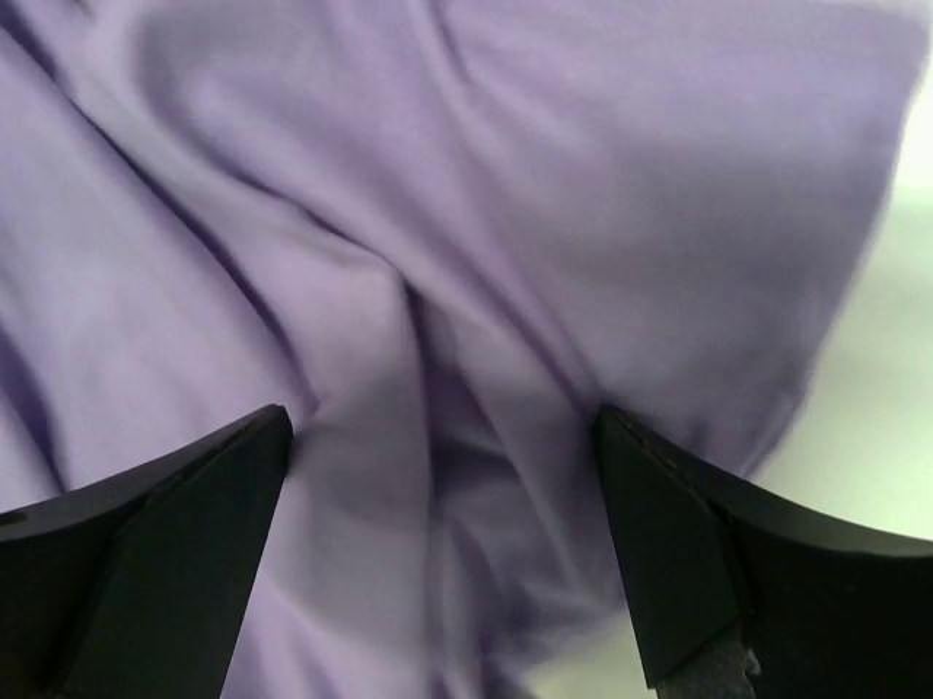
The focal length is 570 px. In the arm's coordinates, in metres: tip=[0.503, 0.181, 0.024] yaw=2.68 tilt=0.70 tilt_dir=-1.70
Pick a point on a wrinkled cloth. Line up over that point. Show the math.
Wrinkled cloth: pixel (439, 226)
Going straight down, the gripper lands at: (442, 421)
Error right in the picture: about 0.000 m
Error up in the picture: about 0.050 m
Picture right, in the arm's axes = (cos(yaw), sin(yaw)) = (cos(2.68), sin(2.68)) = (-0.895, 0.445)
Picture up, in the arm's axes = (-sin(yaw), cos(yaw)) = (-0.445, -0.895)
Move = error right * picture right + error up * picture up = 0.000 * (-0.895, 0.445) + 0.050 * (-0.445, -0.895) = (-0.022, -0.045) m
Goal = tip + move = (0.503, 0.181) + (-0.022, -0.045) = (0.481, 0.136) m
Length of the move = sqrt((-0.022)^2 + (-0.045)^2) = 0.050 m
Lined up to begin with (within 0.02 m)? 0.050 >= 0.02, so no
